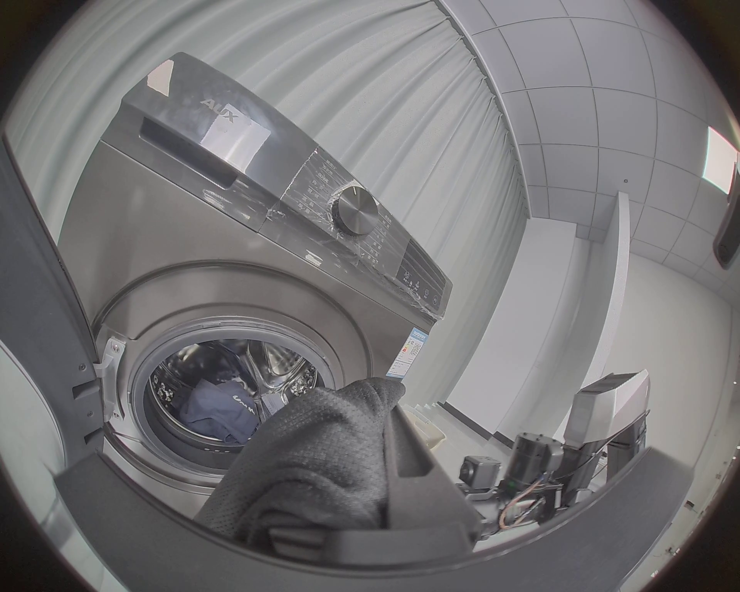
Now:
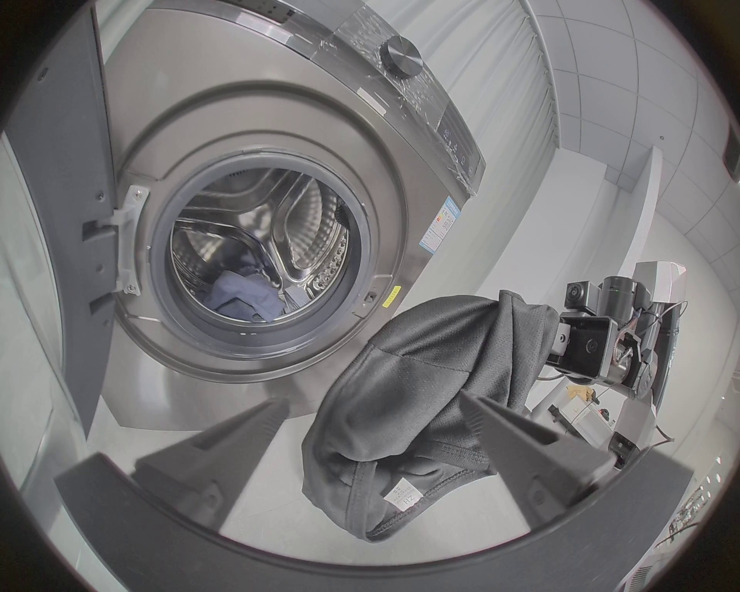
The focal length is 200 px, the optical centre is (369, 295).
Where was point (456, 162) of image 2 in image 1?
[419, 299]
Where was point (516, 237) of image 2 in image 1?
[498, 312]
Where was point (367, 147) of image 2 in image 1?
[325, 307]
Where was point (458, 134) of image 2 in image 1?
[420, 270]
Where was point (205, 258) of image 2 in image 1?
[185, 357]
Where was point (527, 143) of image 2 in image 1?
[499, 222]
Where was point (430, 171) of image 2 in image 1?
[391, 313]
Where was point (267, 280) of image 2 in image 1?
[243, 387]
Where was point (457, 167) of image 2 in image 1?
[420, 303]
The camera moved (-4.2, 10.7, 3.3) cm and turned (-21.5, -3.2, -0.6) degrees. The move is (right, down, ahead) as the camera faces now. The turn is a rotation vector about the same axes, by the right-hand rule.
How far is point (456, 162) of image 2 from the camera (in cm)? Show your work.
In image 1: (419, 299)
Lens distortion: too large to triangulate
Depth ~ 28.3 cm
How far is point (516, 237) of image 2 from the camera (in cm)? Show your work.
In image 1: (498, 312)
Lens distortion: too large to triangulate
Depth ~ 206.8 cm
